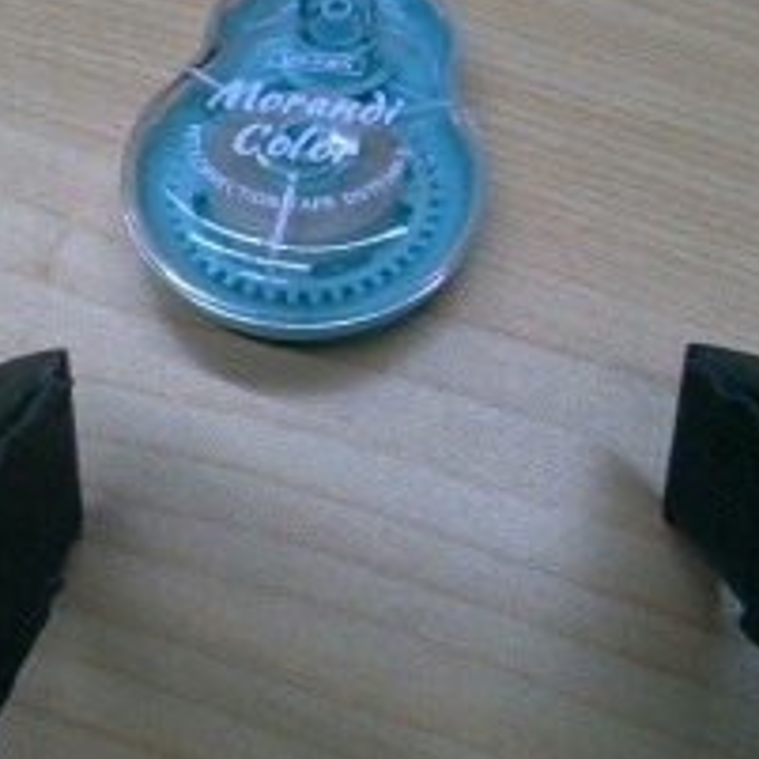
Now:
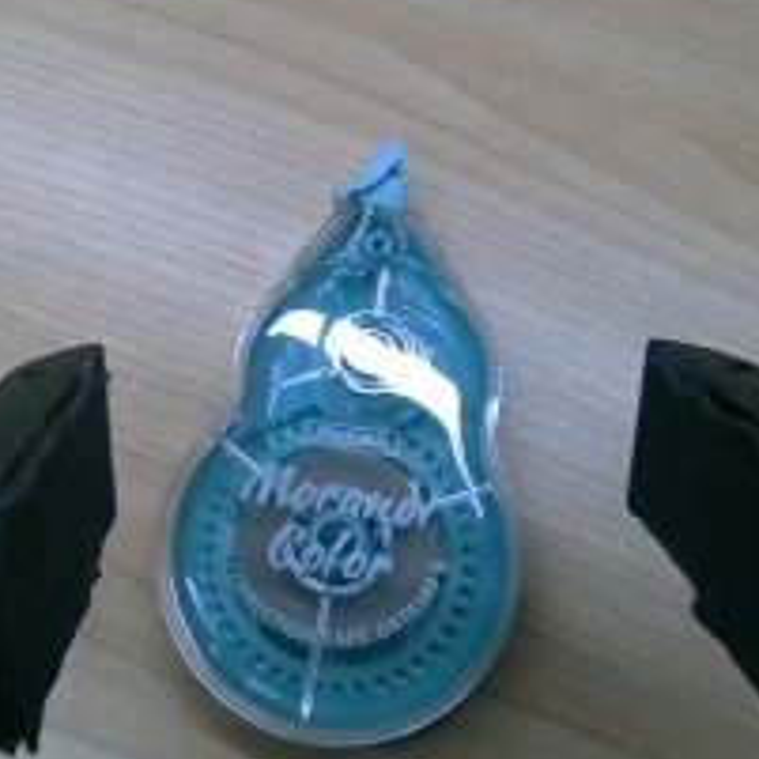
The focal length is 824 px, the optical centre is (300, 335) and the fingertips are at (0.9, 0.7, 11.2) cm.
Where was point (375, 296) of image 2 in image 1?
out of view
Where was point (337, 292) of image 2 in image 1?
out of view
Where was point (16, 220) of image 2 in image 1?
out of view
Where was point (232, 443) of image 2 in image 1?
[200, 73]
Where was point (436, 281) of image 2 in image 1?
out of view
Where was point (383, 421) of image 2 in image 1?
[348, 54]
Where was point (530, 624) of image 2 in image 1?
[498, 263]
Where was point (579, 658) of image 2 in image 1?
[549, 291]
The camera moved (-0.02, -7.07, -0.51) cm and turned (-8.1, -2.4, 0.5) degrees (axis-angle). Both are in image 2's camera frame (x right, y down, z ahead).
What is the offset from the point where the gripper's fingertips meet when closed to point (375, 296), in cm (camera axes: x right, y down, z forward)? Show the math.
Match in image 1: out of view, so can't triangulate
Depth ≈ 12.8 cm
Right of the camera = (x - centre x) × depth / focal length = (375 - 300) × 12.8 / 824 = 1.2 cm
Down from the camera = (y - centre y) × depth / focal length = (296 - 335) × 12.8 / 824 = -0.6 cm
From the fingertips = (right, down, depth) - fingertips = (1.2, -0.6, 12.8) - (0.9, 0.7, 11.2) = (0.3, -1.3, 1.6) cm
Between the fingers? no
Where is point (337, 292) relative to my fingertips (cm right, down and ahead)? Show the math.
Match in image 1: out of view, so can't triangulate
Depth ≈ 12.9 cm
Right of the camera = (x - centre x) × depth / focal length = (337 - 300) × 12.9 / 824 = 0.6 cm
Down from the camera = (y - centre y) × depth / focal length = (292 - 335) × 12.9 / 824 = -0.7 cm
From the fingertips = (right, down, depth) - fingertips = (0.6, -0.7, 12.9) - (0.9, 0.7, 11.2) = (-0.3, -1.4, 1.7) cm
Between the fingers? no
